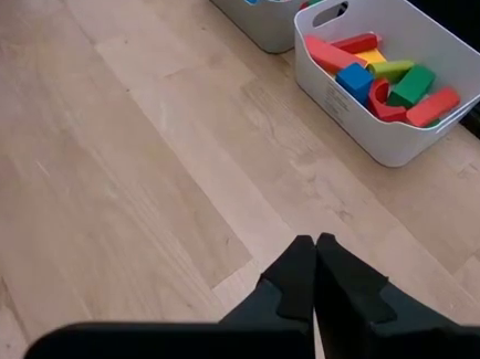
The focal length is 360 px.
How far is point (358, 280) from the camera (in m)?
0.075
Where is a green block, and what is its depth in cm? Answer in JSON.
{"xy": [408, 91], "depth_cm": 40.9}
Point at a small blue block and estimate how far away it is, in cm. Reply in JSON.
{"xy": [354, 78], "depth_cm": 37.1}
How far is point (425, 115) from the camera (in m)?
0.395
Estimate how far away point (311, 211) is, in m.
0.367
